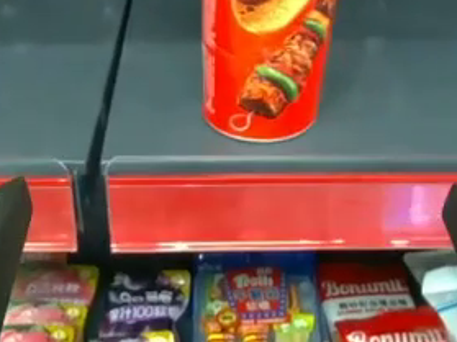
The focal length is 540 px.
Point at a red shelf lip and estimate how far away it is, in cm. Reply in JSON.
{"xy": [249, 213], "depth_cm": 27.4}
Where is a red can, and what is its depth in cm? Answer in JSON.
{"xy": [271, 18], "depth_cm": 24.1}
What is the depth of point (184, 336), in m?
0.653
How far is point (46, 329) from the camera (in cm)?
63.1
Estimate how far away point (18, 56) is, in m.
0.360
